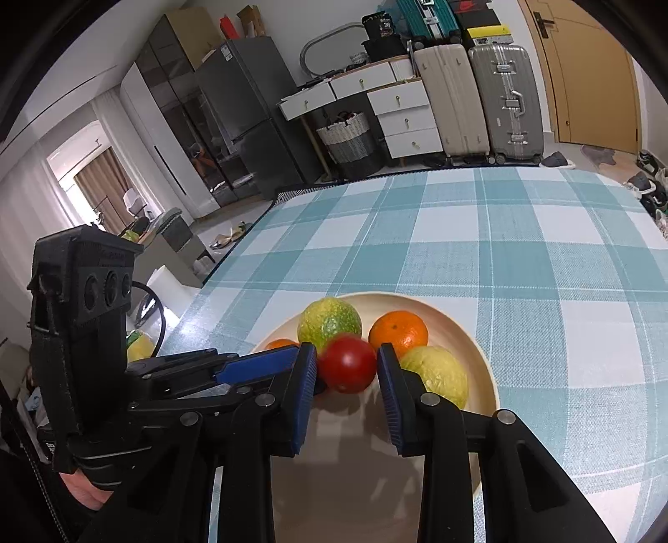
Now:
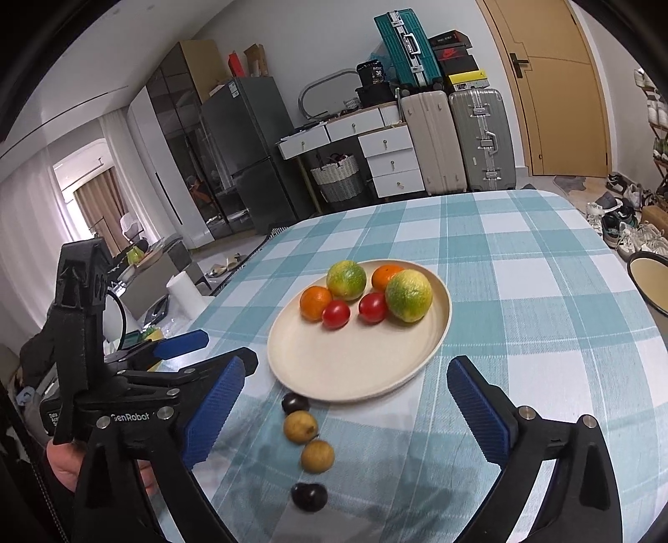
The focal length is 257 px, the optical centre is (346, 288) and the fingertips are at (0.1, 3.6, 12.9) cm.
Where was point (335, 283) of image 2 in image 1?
[310, 339]
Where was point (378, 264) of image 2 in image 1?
[383, 306]
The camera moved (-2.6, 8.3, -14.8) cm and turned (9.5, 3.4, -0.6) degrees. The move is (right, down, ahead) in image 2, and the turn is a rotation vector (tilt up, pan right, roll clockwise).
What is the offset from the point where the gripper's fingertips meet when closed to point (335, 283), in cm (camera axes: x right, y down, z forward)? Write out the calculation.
Same point in image 1: (310, 339)
Lens distortion: small
Corrected for the turn = (310, 339) rotated by (-9.5, -3.4, 0.6) degrees = (291, 386)
Parallax in y = 386 − 283 = 103 px
Pixels from centre = 386 − 288 = 98 px
Depth = (focal length × move down − pixels from centre × move ahead) / parallax = (257 × 8.3 − 98 × (-14.8)) / 103 = (2133.1 − (-1450.4)) / 103 = 3583.5 / 103 = 34.8 cm
Right of the camera = (x − centre x) × depth / focal length = (335 − 346) × 34.8 / 257 = -1.5 cm
Down from the camera = (y − centre y) × depth / focal length = (283 − 288) × 34.8 / 257 = -0.7 cm
From the fingertips = (right, down, depth) − fingertips = (-1.5, -0.7, 34.8) − (0.1, 3.6, 12.9) = (-1.6, -4.3, 21.9) cm
Would closing now pinch that exact spot? no
